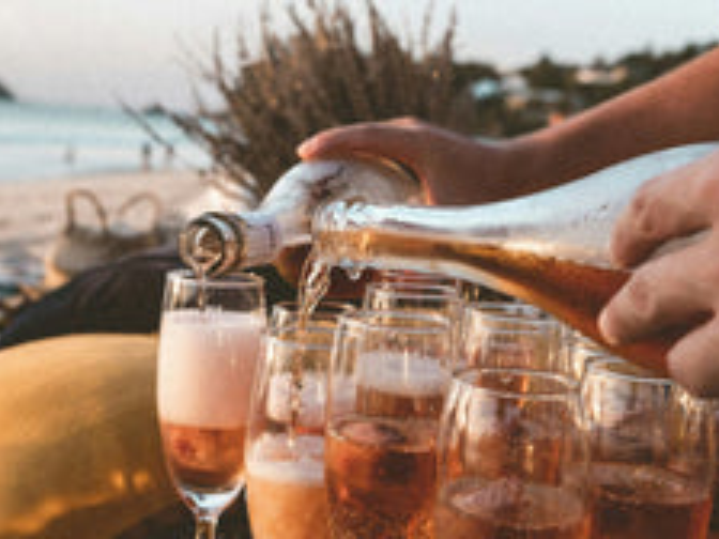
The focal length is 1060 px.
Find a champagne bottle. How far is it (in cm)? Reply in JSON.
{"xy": [508, 242], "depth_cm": 46.6}
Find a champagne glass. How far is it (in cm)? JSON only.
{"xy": [415, 296], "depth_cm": 58.0}
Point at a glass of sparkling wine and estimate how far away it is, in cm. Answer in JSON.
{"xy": [508, 338], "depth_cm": 50.6}
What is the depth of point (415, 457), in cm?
43.3
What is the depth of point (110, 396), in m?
0.60
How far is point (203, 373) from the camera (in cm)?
50.0
